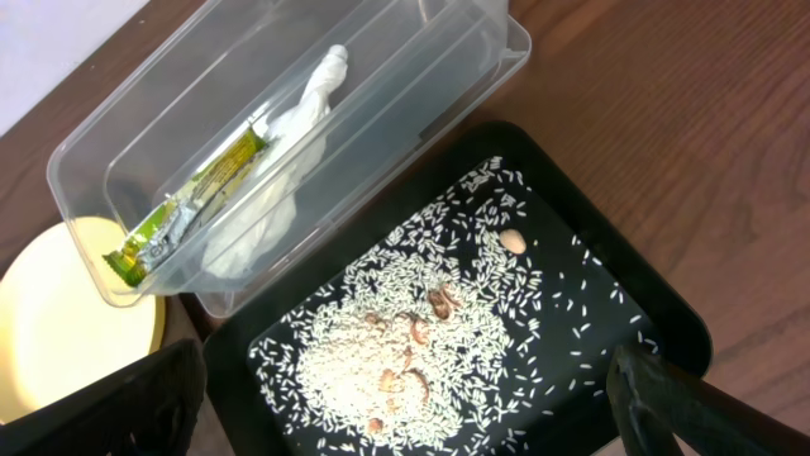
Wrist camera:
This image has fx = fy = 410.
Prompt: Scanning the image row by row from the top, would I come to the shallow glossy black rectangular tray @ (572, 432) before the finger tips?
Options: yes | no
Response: no

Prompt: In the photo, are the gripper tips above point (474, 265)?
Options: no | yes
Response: no

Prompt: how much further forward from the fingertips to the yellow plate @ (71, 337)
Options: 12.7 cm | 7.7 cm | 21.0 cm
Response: 21.0 cm

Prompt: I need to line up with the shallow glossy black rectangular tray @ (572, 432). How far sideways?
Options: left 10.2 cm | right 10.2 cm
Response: right 10.2 cm

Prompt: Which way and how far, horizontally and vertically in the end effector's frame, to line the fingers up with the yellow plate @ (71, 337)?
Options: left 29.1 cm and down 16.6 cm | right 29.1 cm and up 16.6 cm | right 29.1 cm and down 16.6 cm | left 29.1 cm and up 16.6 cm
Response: left 29.1 cm and down 16.6 cm

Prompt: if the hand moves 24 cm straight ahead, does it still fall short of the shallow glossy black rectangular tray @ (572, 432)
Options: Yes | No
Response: No

